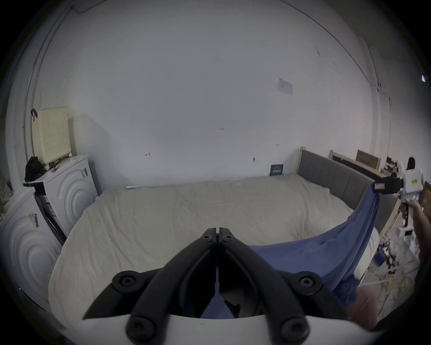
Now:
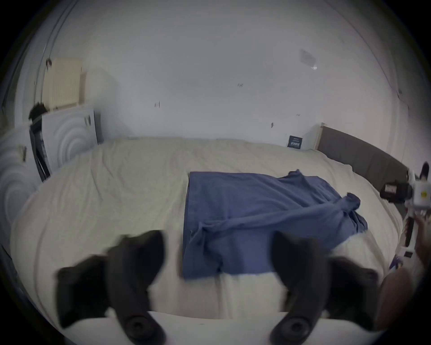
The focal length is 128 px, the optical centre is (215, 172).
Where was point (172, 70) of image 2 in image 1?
[157, 118]
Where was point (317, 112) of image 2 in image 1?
[296, 137]
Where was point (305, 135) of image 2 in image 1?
[286, 161]
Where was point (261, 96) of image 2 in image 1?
[242, 134]
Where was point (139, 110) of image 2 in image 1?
[131, 159]
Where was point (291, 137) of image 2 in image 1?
[272, 166]
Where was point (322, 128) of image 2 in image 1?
[302, 152]
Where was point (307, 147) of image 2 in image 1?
[288, 172]
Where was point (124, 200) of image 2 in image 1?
[151, 264]
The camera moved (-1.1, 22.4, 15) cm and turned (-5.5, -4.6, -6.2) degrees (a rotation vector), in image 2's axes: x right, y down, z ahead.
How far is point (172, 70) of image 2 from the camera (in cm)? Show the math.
Same point in image 1: (157, 118)
Lens distortion: too large to triangulate
Estimated depth ≈ 74.3 cm
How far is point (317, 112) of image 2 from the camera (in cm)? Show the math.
Same point in image 1: (296, 137)
Lens distortion: too large to triangulate
Estimated depth ≈ 95.8 cm
